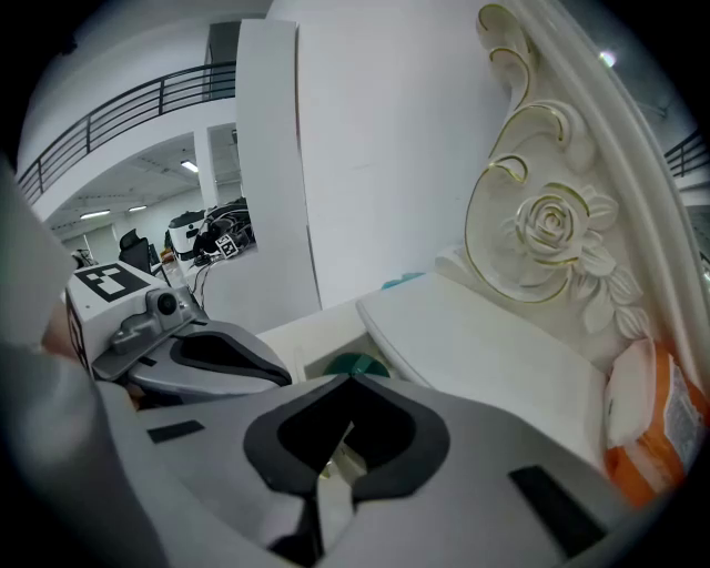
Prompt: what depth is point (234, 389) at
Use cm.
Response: approximately 7.1 cm

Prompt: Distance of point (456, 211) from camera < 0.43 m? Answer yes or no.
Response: yes

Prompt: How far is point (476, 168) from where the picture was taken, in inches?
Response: approximately 5.8 in

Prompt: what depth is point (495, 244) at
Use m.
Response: approximately 0.134 m

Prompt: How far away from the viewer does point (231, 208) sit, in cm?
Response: approximately 69.2 cm

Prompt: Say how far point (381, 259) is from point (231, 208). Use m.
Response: approximately 0.841 m

